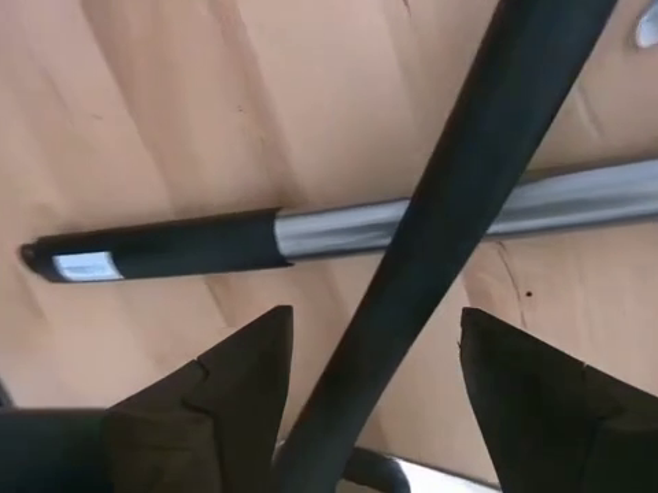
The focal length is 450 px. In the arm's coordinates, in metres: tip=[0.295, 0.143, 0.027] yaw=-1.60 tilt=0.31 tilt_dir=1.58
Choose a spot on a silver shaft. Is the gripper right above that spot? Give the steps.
Silver shaft: pixel (627, 193)
Where the gripper would land: (390, 311)
Error right in the image ≈ 0.053 m
Error up in the image ≈ 0.031 m
Image right, in the arm's axes = (cos(yaw), sin(yaw)) = (cos(-1.60), sin(-1.60)) = (-0.029, -1.000)
Image up, in the arm's axes = (-sin(yaw), cos(yaw)) = (1.000, -0.029)
Move = error right × image right + error up × image up = 0.053 × (-0.029, -1.000) + 0.031 × (1.000, -0.029) = (0.029, -0.054) m
Target = tip + move = (0.295, 0.143) + (0.029, -0.054) = (0.324, 0.089) m
Distance to move = √(0.029² + (-0.054)²) = 0.061 m
Lined up (within 0.02 m)? 0.061 ≥ 0.02, so no
